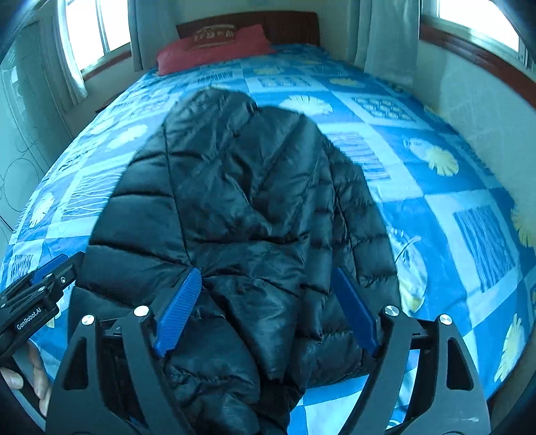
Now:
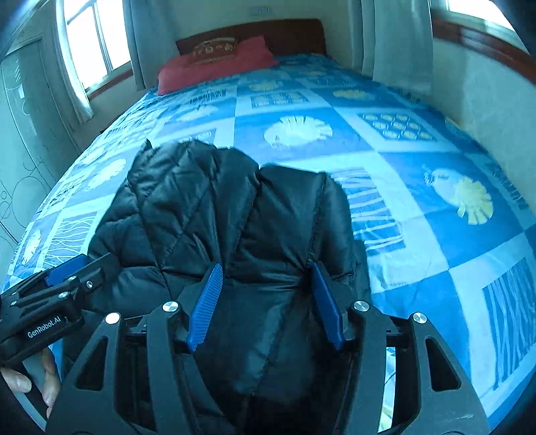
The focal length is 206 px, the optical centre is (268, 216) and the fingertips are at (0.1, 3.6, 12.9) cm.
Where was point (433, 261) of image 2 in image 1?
[411, 188]
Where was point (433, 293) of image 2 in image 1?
[415, 207]
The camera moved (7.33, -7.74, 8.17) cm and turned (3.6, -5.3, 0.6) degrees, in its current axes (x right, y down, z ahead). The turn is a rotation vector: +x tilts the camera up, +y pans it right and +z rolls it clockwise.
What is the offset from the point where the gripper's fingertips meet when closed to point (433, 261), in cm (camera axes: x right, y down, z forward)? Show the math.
In image 1: (411, 188)
Lens distortion: too large to triangulate
Estimated depth ≈ 16.6 cm
Right of the camera ≈ 18.0 cm
Down from the camera ≈ 4.9 cm
Offset = (right, down, depth) - fingertips = (18.0, 4.9, 16.6) - (0.1, 3.6, 12.9) = (17.9, 1.3, 3.7) cm
Would closing now pinch that exact spot? no
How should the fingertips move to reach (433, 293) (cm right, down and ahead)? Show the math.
In image 1: (415, 207)
Lens distortion: too large to triangulate
Estimated depth ≈ 14.6 cm
Right of the camera ≈ 16.6 cm
Down from the camera ≈ 7.8 cm
Offset = (right, down, depth) - fingertips = (16.6, 7.8, 14.6) - (0.1, 3.6, 12.9) = (16.5, 4.2, 1.7) cm
Would closing now pinch that exact spot? no
